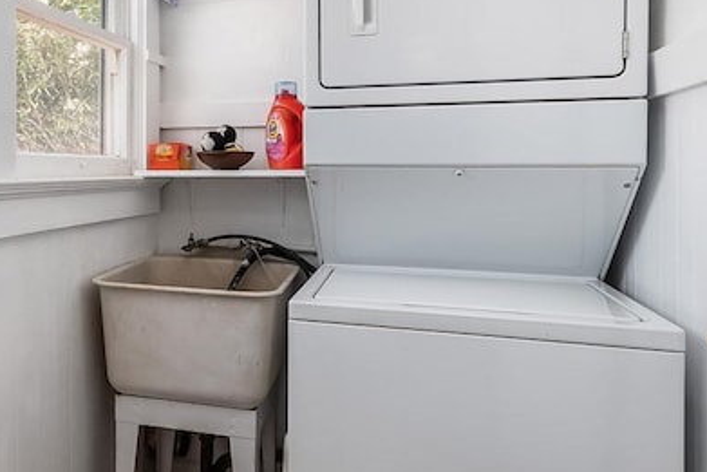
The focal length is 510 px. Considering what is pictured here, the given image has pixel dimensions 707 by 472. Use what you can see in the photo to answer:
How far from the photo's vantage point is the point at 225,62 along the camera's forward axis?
2078mm

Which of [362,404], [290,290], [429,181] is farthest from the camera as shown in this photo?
[290,290]

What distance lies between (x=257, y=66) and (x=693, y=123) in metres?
1.48

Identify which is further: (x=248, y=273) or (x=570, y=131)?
(x=248, y=273)

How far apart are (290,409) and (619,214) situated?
0.99 meters

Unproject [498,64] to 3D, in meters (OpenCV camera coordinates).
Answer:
(0.36, -0.45, 1.36)

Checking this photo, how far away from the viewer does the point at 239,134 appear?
208 cm

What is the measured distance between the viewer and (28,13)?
53.4 inches

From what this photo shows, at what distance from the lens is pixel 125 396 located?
168 cm

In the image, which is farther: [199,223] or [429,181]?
[199,223]

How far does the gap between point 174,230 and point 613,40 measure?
5.57ft

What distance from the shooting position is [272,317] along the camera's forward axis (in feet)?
5.19

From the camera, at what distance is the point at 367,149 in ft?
4.67

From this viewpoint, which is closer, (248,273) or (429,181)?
(429,181)

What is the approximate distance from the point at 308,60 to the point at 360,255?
25.1 inches

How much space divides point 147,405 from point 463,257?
114cm

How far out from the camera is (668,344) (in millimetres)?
1145

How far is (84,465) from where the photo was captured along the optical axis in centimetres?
170

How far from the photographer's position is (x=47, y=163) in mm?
1494

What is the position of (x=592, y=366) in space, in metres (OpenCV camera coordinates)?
(0.48, 0.27, 1.17)

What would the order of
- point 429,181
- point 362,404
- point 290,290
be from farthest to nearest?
point 290,290
point 429,181
point 362,404

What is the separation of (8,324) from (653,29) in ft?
6.09

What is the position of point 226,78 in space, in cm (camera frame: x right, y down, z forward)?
(-55, -67, 209)
